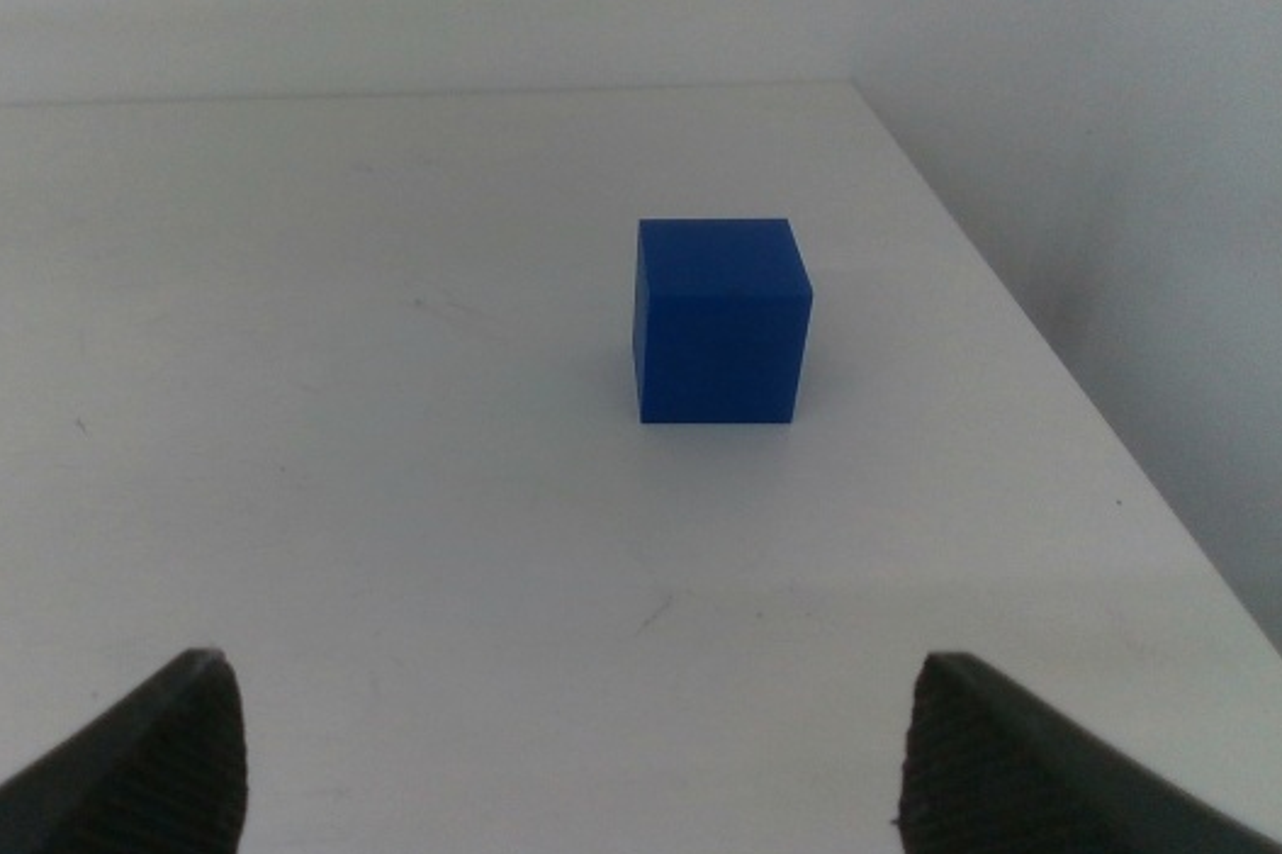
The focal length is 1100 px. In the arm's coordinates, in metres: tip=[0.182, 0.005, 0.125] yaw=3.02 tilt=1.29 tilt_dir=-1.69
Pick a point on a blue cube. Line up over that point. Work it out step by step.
Blue cube: pixel (723, 288)
Spot straight below the gripper: below the image
Error right in the image ≈ 0.055 m
Error up in the image ≈ 0.226 m
Image right, in the arm's axes = (cos(yaw), sin(yaw)) = (cos(3.02), sin(3.02)) = (-0.993, 0.121)
Image up, in the arm's axes = (-sin(yaw), cos(yaw)) = (-0.121, -0.993)
Move = error right × image right + error up × image up = 0.055 × (-0.993, 0.121) + 0.226 × (-0.121, -0.993) = (-0.082, -0.218) m
Target = tip + move = (0.182, 0.005) + (-0.082, -0.218) = (0.100, -0.213) m
Distance to move = √((-0.082)² + (-0.218)²) = 0.233 m
Lined up already (within 0.02 m)? 0.233 ≥ 0.02, so no
